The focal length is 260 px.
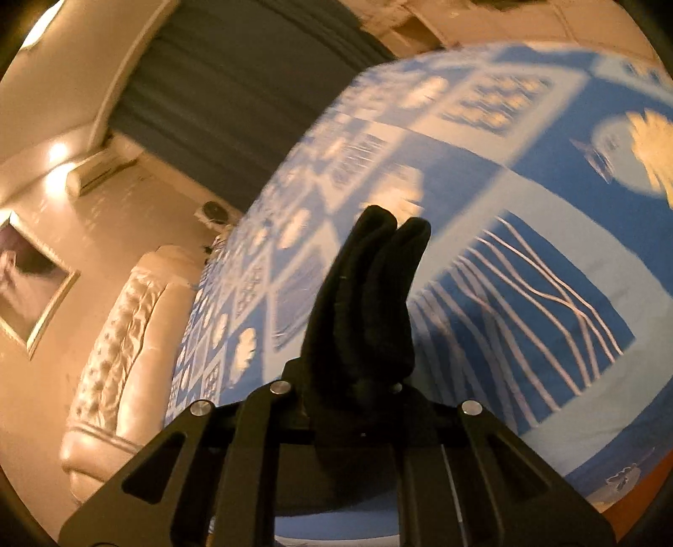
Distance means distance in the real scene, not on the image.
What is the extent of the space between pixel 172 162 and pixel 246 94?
1.22 metres

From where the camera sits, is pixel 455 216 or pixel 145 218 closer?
pixel 455 216

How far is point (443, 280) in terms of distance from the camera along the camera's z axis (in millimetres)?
210

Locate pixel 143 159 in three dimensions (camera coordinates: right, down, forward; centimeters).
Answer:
(-247.9, -143.6, 239.1)

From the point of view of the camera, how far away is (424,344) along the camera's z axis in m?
0.20

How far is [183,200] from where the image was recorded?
8.646 ft

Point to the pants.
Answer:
(366, 303)

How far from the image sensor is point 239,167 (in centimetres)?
270.3

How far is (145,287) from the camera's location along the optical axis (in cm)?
148.9

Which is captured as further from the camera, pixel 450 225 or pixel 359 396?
pixel 450 225

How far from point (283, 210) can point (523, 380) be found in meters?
0.79

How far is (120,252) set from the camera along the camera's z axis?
5.501 ft

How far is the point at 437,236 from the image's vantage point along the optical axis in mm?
240

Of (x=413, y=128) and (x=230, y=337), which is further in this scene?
(x=230, y=337)

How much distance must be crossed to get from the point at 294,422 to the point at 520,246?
18.9 centimetres

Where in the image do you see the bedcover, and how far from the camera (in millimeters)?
[547,294], 129 millimeters

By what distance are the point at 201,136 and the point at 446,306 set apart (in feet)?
10.35

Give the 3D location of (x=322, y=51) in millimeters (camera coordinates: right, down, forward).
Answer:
(-153, -2334, 2013)

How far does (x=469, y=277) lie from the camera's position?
0.19 meters
